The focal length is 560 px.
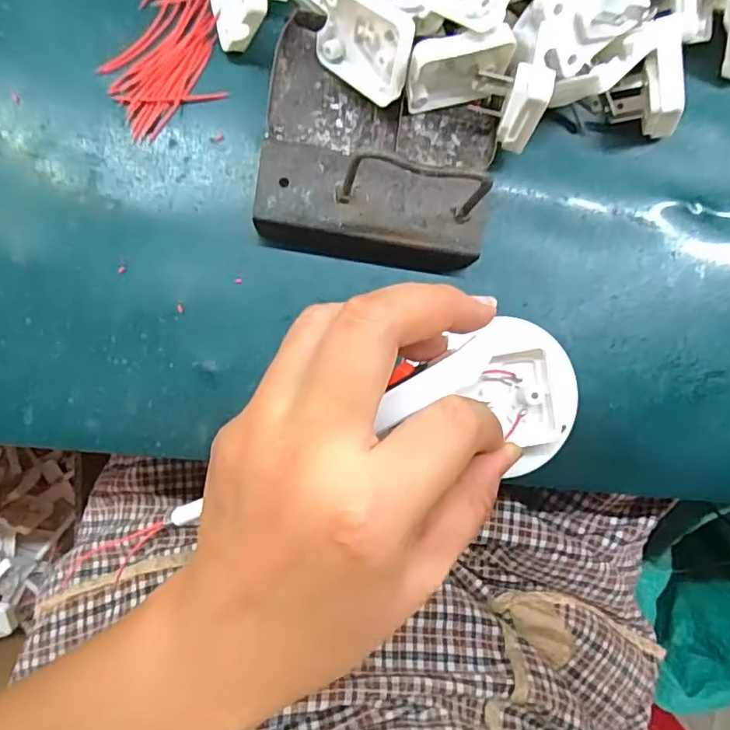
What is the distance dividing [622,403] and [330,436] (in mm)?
209

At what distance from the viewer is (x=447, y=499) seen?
7.44 inches

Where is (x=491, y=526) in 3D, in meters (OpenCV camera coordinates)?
(0.077, 0.098, 0.331)

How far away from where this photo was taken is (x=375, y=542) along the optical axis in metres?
0.146

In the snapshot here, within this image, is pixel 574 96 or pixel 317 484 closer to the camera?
pixel 317 484

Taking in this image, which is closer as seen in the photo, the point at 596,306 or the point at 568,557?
the point at 596,306

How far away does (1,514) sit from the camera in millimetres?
640

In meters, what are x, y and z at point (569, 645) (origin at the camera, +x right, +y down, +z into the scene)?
(0.131, 0.179, 0.345)

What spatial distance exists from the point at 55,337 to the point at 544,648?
1.097 feet

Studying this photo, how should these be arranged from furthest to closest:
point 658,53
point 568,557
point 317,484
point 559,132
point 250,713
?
1. point 568,557
2. point 559,132
3. point 658,53
4. point 250,713
5. point 317,484

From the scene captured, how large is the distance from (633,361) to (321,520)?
225 millimetres

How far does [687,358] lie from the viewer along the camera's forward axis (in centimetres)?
30.2

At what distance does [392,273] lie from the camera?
29.3 cm

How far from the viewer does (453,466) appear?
16.0cm

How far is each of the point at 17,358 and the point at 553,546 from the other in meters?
0.305

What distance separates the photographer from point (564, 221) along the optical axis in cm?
29.8

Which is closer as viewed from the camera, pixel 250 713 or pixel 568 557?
pixel 250 713

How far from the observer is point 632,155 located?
302 millimetres

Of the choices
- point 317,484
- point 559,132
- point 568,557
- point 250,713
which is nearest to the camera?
point 317,484

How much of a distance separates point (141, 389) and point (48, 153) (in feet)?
0.396

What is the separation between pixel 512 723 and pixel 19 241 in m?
0.362

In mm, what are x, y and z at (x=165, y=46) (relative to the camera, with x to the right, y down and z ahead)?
(-95, -152, 277)

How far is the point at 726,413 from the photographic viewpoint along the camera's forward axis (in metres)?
0.305
